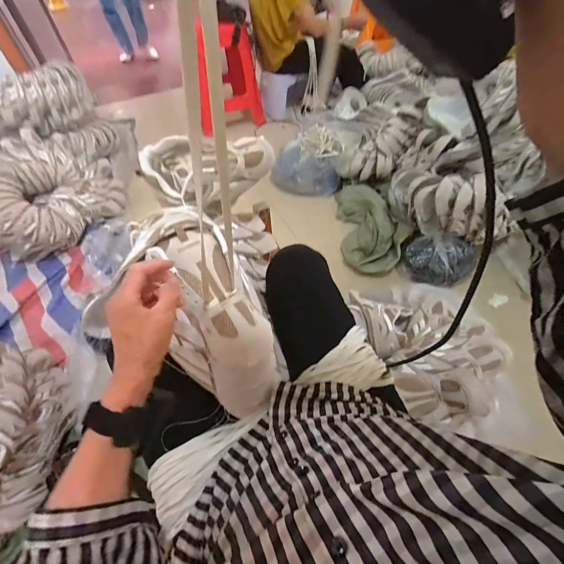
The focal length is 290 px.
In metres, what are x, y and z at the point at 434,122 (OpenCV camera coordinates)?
(0.594, -0.622, 1.146)

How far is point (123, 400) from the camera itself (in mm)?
283

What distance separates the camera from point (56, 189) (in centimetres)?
128.2

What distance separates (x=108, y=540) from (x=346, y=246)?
109.6cm

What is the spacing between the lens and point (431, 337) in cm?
72.9

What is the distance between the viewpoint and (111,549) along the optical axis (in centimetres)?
26.3

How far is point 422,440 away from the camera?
28.5cm

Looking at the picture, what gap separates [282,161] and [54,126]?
1123 millimetres

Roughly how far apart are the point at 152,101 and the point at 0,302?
1.24 metres

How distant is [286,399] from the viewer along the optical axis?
435 mm

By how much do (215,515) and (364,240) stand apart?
103.1cm

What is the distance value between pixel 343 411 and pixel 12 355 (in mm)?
790

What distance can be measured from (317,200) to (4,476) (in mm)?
1368

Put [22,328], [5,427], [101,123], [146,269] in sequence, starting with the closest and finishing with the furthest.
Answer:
1. [146,269]
2. [5,427]
3. [22,328]
4. [101,123]

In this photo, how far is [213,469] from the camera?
40.4cm

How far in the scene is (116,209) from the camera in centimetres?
137.9

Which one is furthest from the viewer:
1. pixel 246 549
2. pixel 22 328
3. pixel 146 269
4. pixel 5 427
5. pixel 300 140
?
pixel 300 140

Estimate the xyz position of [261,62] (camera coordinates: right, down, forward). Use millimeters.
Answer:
(-125, -1352, 1811)

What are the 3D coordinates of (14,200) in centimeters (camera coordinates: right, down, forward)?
(-106.1, -32.4, 116.6)

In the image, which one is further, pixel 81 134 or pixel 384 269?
pixel 81 134

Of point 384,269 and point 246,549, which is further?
point 384,269

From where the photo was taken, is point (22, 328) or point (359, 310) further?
point (22, 328)

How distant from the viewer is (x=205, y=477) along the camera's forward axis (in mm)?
402
